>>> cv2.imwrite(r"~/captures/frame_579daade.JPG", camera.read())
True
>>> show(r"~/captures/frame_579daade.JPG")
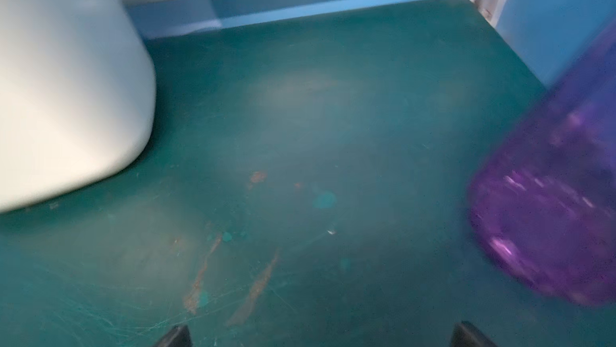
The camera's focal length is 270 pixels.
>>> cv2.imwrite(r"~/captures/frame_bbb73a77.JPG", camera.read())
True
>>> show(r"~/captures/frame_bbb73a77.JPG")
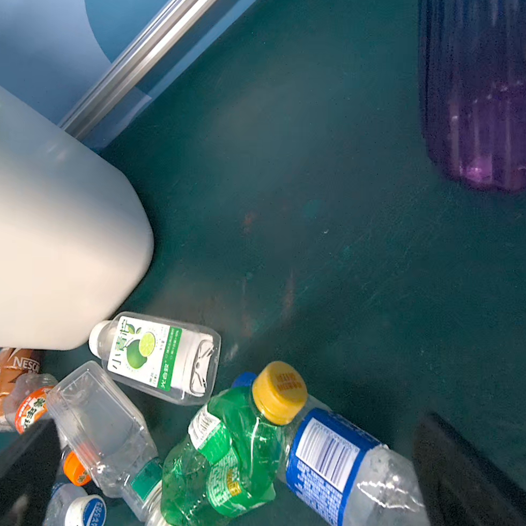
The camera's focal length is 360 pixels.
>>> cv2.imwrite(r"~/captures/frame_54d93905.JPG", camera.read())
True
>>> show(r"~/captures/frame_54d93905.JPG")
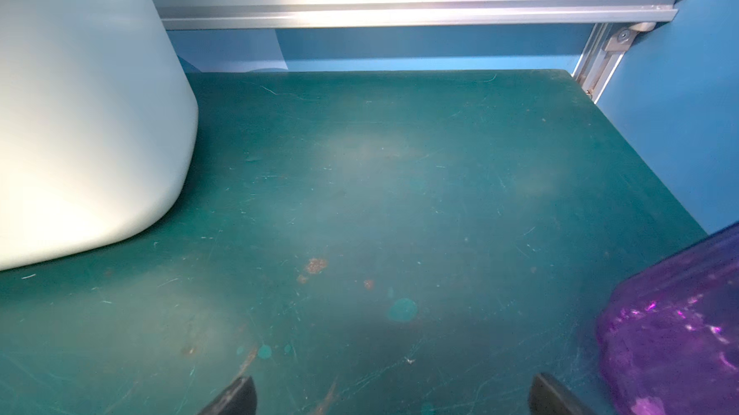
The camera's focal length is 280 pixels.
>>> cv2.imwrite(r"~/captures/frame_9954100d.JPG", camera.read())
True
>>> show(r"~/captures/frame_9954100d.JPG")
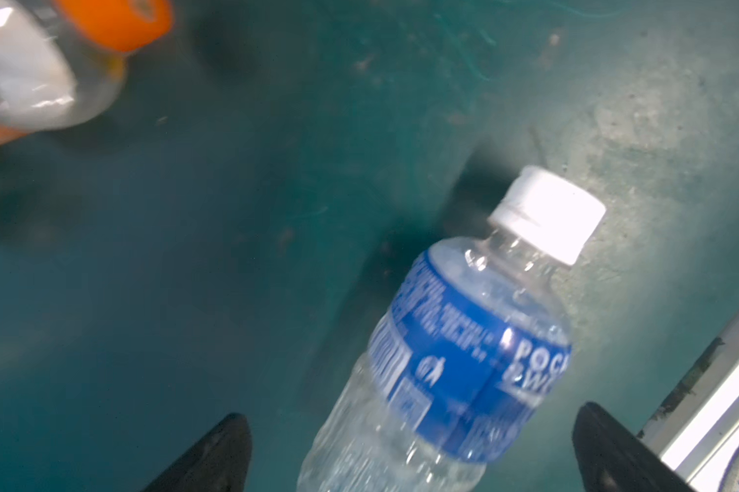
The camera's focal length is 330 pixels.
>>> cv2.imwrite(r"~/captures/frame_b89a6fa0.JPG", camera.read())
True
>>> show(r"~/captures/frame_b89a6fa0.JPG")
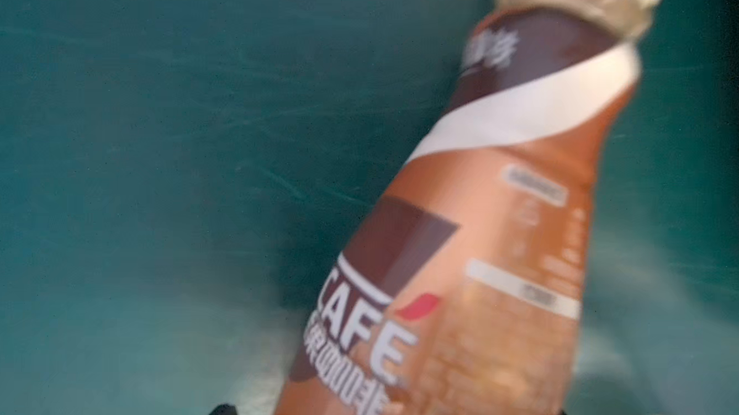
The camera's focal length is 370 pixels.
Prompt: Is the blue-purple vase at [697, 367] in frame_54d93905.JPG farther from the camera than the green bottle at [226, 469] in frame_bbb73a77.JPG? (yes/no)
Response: no

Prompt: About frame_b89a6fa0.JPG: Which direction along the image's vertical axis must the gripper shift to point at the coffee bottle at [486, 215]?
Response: up

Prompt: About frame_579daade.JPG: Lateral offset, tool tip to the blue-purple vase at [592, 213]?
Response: right: 0.12 metres

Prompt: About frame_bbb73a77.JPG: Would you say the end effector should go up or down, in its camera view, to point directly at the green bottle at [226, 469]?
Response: down

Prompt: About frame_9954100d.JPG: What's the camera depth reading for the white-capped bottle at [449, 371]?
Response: roughly 0.10 metres

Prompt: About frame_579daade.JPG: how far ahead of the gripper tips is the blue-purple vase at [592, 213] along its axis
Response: roughly 0.04 metres

